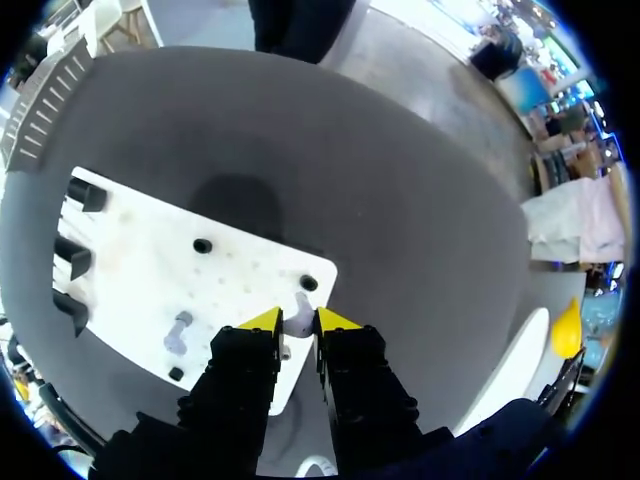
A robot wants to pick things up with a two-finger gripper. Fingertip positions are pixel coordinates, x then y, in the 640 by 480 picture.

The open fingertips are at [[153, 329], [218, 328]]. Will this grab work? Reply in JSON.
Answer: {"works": true}

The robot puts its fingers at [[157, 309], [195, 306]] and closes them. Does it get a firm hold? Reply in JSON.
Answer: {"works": false, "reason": "slips"}

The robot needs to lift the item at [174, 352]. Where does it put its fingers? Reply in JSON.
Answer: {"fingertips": [[164, 331], [202, 328]]}

